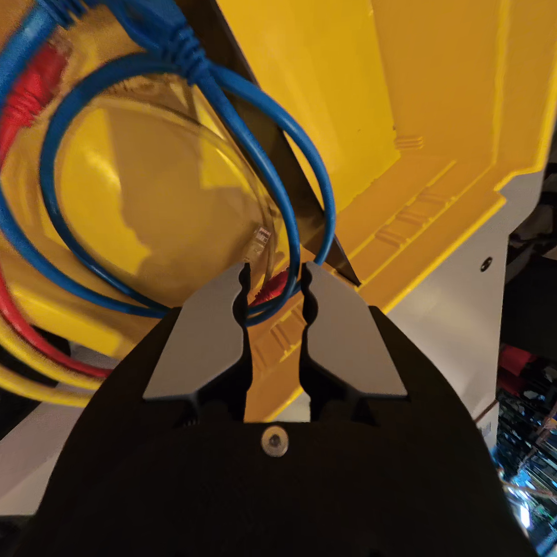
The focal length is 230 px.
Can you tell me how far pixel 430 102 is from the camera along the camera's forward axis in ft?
0.577

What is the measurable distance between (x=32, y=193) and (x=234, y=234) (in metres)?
0.118

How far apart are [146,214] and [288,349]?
0.450 ft

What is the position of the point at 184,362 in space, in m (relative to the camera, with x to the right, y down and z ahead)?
(-0.029, 0.026, 0.072)

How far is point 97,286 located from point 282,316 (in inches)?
5.21

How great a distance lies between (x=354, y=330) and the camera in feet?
0.273

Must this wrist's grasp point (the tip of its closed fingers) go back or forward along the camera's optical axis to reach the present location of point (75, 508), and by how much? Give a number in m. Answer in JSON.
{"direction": "back", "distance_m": 0.101}

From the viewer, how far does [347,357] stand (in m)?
0.073

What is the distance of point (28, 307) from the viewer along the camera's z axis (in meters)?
0.113

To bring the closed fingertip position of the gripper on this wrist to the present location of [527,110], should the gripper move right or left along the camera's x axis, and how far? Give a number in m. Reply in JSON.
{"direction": "right", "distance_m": 0.152}

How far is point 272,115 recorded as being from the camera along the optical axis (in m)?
0.090

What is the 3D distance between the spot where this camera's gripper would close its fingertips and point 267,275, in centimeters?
6.0

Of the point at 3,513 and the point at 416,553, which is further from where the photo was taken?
the point at 3,513

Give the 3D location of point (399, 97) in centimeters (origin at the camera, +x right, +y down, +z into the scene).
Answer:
(9.8, -14.7, 18.9)

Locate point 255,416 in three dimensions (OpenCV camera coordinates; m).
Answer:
(-0.016, 0.095, 0.160)

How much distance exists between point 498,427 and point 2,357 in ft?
23.623

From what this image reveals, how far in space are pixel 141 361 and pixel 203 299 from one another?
0.110ft

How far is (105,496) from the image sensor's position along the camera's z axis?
4.3 cm

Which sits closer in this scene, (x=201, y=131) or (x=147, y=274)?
(x=201, y=131)

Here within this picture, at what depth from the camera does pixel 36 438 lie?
19.7 cm

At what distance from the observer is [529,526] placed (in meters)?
3.919

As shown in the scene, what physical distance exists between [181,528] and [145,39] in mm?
123

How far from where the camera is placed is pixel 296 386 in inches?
6.14

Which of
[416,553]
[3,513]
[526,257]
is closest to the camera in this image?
[416,553]

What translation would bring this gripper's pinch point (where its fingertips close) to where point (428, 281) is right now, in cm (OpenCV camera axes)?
(23.5, 1.1, 21.9)

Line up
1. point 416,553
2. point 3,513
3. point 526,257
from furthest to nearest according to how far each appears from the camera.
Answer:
1. point 526,257
2. point 3,513
3. point 416,553

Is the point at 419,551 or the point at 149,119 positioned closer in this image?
the point at 419,551
